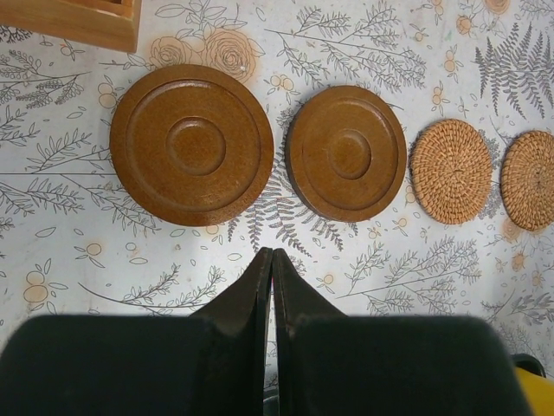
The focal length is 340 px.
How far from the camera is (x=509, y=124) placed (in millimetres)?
348

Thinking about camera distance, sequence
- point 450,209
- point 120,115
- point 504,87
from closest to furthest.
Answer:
point 120,115
point 450,209
point 504,87

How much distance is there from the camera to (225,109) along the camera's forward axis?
0.235 m

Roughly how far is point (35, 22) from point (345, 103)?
208 mm

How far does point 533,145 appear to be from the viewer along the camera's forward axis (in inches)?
13.93

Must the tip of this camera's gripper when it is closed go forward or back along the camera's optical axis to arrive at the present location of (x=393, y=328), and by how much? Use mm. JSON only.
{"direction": "back", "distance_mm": 116}

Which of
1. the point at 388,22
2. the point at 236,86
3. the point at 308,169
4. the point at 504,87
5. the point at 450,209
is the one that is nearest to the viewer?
the point at 236,86

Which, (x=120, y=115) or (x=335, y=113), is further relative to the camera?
(x=335, y=113)

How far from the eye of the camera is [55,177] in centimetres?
20.9

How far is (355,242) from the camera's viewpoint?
0.945 ft

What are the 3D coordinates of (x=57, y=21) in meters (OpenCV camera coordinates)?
(-0.123, -0.106, 0.185)

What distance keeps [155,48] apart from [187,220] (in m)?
0.118

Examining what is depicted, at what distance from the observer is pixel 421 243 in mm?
313

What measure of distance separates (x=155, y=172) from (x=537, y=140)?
1.268ft

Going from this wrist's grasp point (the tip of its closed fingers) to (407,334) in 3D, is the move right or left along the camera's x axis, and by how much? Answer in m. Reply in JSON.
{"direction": "right", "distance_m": 0.016}

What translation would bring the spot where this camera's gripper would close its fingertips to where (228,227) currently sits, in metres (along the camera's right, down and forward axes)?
(-0.033, -0.008, 0.100)

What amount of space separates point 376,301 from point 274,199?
131 mm

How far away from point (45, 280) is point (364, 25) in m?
0.305

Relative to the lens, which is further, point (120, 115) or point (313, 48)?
point (313, 48)

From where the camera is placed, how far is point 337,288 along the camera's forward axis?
284 mm

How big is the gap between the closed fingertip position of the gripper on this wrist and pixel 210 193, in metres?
0.099

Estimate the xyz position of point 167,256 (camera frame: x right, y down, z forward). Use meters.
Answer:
(-0.078, 0.030, 0.235)

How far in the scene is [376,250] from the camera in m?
0.296

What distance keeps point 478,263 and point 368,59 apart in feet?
0.751

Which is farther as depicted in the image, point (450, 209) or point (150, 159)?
point (450, 209)

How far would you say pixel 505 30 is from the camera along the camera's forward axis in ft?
1.114

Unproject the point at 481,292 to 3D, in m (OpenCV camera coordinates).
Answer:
(0.210, 0.083, 0.345)
